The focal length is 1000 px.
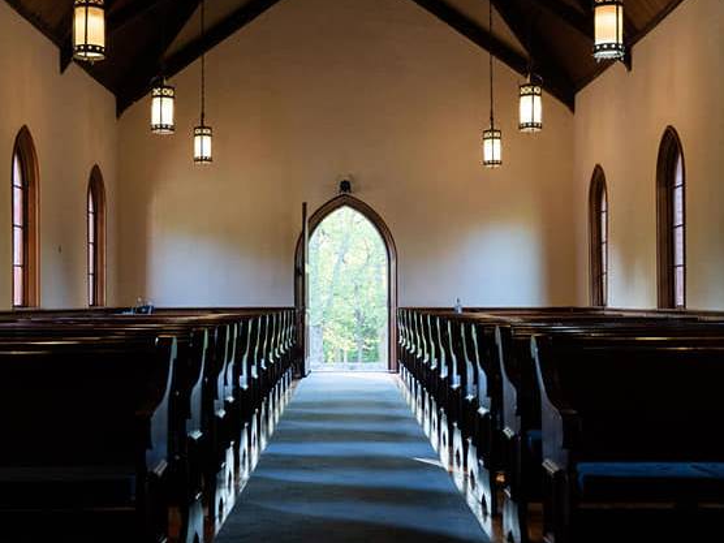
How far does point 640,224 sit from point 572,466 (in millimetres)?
8712

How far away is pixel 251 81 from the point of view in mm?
13731

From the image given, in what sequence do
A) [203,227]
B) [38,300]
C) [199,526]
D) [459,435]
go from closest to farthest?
[199,526], [459,435], [38,300], [203,227]

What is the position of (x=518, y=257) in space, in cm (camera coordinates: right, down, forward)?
(215, -20, 1380)

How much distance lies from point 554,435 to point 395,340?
35.7ft

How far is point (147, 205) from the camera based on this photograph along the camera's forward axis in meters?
13.7

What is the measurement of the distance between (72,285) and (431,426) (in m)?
5.70

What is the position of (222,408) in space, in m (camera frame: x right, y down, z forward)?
(-0.72, 0.70, 5.15)

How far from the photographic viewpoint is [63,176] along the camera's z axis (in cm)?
1121

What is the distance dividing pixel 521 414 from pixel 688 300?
21.0 feet

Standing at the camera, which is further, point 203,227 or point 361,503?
point 203,227

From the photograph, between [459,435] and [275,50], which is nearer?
[459,435]

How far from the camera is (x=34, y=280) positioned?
10300mm

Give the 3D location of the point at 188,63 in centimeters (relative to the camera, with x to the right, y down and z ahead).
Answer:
(-238, -285, 1369)

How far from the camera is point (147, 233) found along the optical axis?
44.9 ft

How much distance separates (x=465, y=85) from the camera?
13839 millimetres

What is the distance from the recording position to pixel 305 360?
13692mm

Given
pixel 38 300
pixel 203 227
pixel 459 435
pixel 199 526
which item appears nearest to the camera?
pixel 199 526

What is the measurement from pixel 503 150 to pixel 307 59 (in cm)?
297

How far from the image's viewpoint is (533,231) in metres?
13.8

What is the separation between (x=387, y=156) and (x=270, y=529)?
9.92 meters

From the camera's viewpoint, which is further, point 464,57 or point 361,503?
point 464,57

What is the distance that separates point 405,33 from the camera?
13847mm
